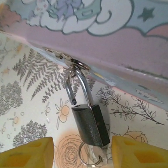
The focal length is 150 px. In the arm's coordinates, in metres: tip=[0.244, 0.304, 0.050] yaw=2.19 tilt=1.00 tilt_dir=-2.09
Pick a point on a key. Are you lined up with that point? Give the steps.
Key: at (105, 153)
Spot straight below the gripper: (101, 145)
Error right in the image ≈ -0.003 m
Error up in the image ≈ -0.005 m
Image right, in the arm's axes = (cos(yaw), sin(yaw)) = (cos(2.19), sin(2.19)) = (-0.580, 0.814)
Image up, in the arm's axes = (-sin(yaw), cos(yaw)) = (-0.814, -0.580)
Move = error right * image right + error up * image up = -0.003 * (-0.580, 0.814) + (-0.005) * (-0.814, -0.580) = (0.006, 0.000) m
Goal = tip + move = (0.244, 0.304) + (0.006, 0.000) = (0.250, 0.304) m
Length of the move = sqrt(0.006^2 + 0.000^2) = 0.006 m
Lined up (within 0.02 m)? 0.006 < 0.02, so yes
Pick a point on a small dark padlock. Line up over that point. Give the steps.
Small dark padlock: at (89, 123)
Spot straight below the gripper: (101, 145)
Error right in the image ≈ -0.004 m
Error up in the image ≈ 0.015 m
Image right, in the arm's axes = (cos(yaw), sin(yaw)) = (cos(2.19), sin(2.19)) = (-0.580, 0.814)
Image up, in the arm's axes = (-sin(yaw), cos(yaw)) = (-0.814, -0.580)
Move = error right * image right + error up * image up = -0.004 * (-0.580, 0.814) + 0.015 * (-0.814, -0.580) = (-0.010, -0.012) m
Goal = tip + move = (0.244, 0.304) + (-0.010, -0.012) = (0.234, 0.292) m
Length of the move = sqrt((-0.010)^2 + (-0.012)^2) = 0.016 m
Lined up to begin with (within 0.02 m)? 0.016 < 0.02, so yes
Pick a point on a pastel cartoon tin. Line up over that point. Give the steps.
Pastel cartoon tin: at (142, 43)
Spot straight below the gripper: (101, 145)
Error right in the image ≈ 0.050 m
Error up in the image ≈ 0.028 m
Image right, in the arm's axes = (cos(yaw), sin(yaw)) = (cos(2.19), sin(2.19)) = (-0.580, 0.814)
Image up, in the arm's axes = (-sin(yaw), cos(yaw)) = (-0.814, -0.580)
Move = error right * image right + error up * image up = 0.050 * (-0.580, 0.814) + 0.028 * (-0.814, -0.580) = (-0.052, 0.024) m
Goal = tip + move = (0.244, 0.304) + (-0.052, 0.024) = (0.192, 0.328) m
Length of the move = sqrt((-0.052)^2 + 0.024^2) = 0.057 m
Lined up to begin with (within 0.02 m)? 0.057 >= 0.02, so no
